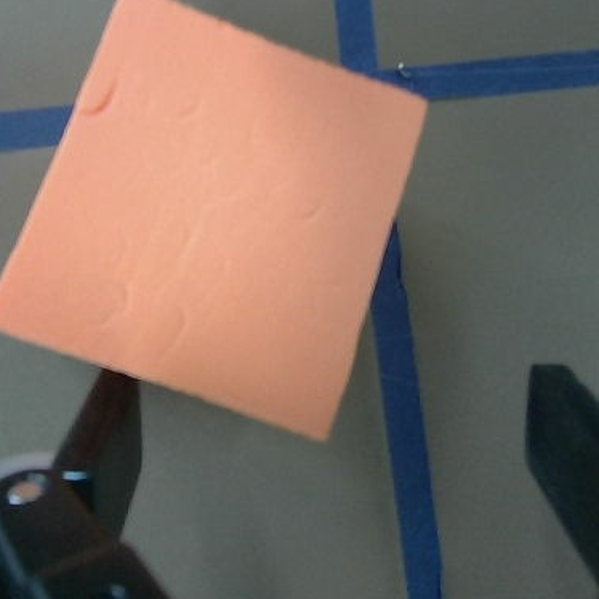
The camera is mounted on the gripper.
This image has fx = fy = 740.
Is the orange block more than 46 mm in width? Yes.
